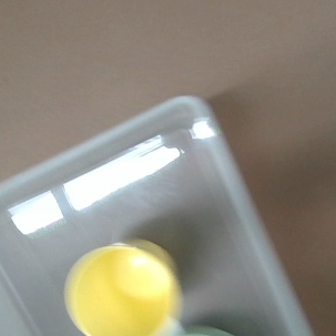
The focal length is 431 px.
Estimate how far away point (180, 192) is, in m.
0.382
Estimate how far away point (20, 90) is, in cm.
36.5
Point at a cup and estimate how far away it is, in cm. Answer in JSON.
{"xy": [122, 295], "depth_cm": 35.9}
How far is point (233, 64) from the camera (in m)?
0.361
